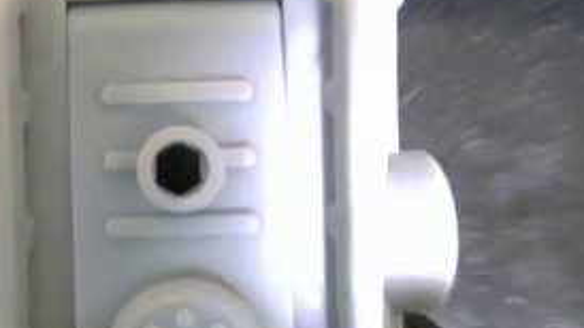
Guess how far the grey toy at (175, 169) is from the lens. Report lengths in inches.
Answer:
2.7
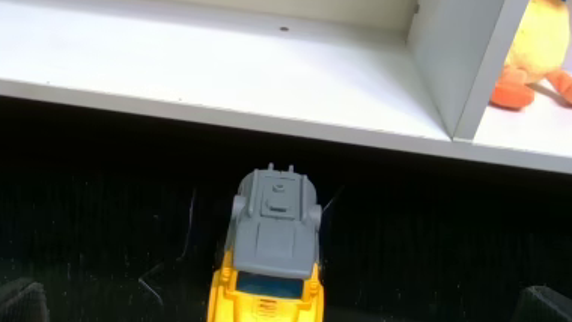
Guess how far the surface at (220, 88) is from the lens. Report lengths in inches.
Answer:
12.5
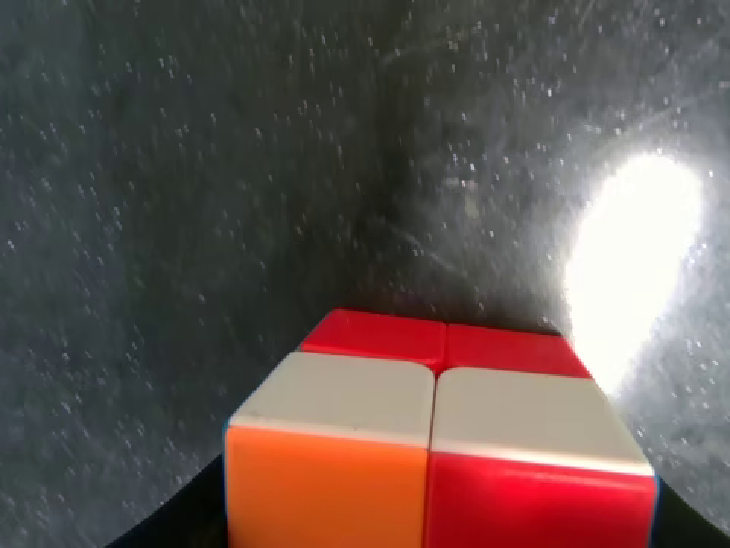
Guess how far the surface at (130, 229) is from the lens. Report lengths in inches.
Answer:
4.6
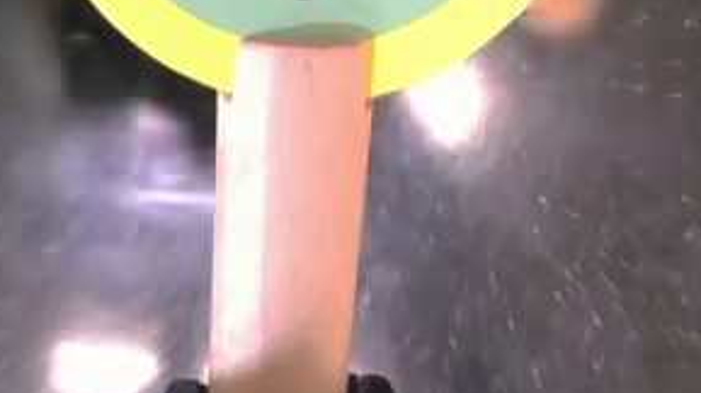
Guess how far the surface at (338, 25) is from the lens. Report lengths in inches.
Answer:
3.1
